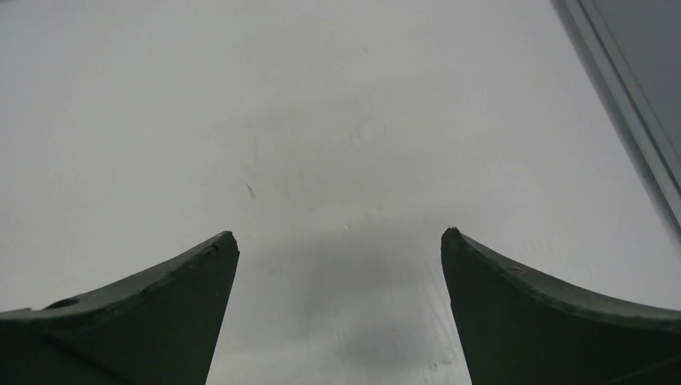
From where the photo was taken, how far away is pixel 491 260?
0.339 ft

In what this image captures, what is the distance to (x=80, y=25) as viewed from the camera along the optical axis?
0.337 metres

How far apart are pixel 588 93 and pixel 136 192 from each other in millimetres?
364

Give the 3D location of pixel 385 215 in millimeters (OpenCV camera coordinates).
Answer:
(32, 15, 254)

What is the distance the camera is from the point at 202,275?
111mm

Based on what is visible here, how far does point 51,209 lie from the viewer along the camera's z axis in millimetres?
285

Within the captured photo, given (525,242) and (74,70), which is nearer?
(525,242)

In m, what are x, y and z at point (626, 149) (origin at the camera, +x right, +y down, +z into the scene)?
(0.209, -0.034, 0.250)

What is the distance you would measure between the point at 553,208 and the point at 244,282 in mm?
227

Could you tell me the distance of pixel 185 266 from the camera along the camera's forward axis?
0.100m

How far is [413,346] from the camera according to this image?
9.02 inches

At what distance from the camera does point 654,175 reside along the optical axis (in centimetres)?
24.9

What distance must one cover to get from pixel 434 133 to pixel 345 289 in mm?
135

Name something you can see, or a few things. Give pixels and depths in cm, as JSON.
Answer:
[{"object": "metal frame post", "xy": [619, 87], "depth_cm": 27.5}]

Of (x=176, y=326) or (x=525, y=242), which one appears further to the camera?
(x=525, y=242)

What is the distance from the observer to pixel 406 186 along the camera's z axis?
25.8 centimetres

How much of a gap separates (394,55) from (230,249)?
223mm

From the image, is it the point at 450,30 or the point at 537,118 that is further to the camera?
the point at 450,30
